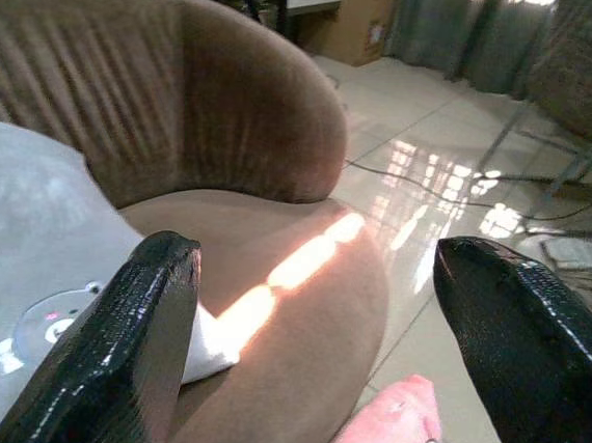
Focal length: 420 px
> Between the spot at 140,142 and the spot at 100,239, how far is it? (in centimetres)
35.7 cm.
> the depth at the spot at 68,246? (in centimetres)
40.2 cm.
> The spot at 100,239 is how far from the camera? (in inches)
17.0 in.
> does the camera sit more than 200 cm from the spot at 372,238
No.
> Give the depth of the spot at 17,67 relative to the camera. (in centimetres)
59.8 cm.
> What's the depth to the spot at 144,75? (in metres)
0.722 m.
